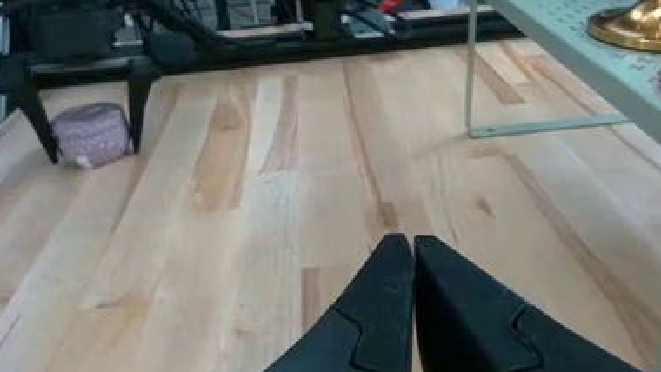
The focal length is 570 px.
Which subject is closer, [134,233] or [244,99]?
[134,233]

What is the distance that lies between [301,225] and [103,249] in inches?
5.32

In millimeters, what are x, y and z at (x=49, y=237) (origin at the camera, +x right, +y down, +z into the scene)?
(-199, 36, 416)

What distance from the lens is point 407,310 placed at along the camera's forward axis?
0.244ft

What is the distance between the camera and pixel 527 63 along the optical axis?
2.066 ft

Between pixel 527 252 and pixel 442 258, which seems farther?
pixel 527 252

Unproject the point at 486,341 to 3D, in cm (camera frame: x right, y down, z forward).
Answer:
(1.8, 1.8, 6.6)

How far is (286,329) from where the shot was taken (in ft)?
1.02

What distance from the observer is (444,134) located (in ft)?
1.62

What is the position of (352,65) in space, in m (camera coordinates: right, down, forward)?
(0.028, -0.147, 0.683)

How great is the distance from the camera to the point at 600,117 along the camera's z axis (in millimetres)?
490

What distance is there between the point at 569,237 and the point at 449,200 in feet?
0.28

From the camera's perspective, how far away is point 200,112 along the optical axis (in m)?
0.60

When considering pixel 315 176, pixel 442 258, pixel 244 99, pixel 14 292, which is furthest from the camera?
pixel 244 99

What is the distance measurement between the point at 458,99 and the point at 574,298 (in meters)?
0.29

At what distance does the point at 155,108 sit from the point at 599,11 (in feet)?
1.51

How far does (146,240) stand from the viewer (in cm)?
39.8

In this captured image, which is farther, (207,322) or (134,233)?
(134,233)

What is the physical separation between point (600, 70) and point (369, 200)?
8.46 inches

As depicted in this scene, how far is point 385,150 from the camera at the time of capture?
0.48m

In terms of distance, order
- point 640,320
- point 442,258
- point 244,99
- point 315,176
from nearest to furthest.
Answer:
point 442,258 → point 640,320 → point 315,176 → point 244,99

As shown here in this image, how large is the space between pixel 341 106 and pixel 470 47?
0.15m

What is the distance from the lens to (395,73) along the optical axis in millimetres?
638
